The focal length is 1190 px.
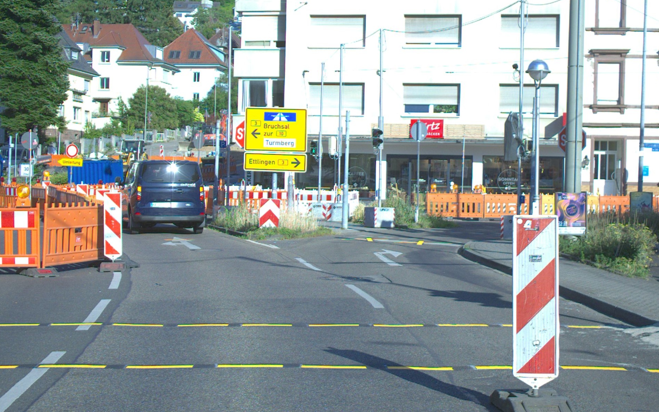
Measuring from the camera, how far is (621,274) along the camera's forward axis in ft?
61.4

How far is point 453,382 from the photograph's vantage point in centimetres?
907

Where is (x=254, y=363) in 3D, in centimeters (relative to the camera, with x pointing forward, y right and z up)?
(973, -61, -128)

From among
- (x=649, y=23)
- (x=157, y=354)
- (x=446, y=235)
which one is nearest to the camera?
(x=157, y=354)

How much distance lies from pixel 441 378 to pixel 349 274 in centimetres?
998

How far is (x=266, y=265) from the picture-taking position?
826 inches

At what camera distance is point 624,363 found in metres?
9.93

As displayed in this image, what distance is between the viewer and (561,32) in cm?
5121

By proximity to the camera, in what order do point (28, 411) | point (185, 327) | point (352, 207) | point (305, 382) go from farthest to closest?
1. point (352, 207)
2. point (185, 327)
3. point (305, 382)
4. point (28, 411)

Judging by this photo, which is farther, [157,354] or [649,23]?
[649,23]

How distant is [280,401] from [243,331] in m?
3.88

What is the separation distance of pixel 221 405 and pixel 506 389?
2246mm

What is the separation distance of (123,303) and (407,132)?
37200 mm

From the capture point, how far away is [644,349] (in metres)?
11.0

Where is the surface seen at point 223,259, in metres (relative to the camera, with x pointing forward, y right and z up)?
(22.38, -2.01, -1.00)

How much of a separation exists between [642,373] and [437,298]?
5717 mm

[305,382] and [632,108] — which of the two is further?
[632,108]

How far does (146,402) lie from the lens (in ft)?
26.4

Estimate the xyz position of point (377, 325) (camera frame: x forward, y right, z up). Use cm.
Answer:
(1235, 50, -123)

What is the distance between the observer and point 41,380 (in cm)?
878

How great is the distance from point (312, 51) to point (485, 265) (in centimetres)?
3237

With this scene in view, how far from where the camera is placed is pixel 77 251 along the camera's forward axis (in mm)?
19069

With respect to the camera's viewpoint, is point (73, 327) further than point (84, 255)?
No
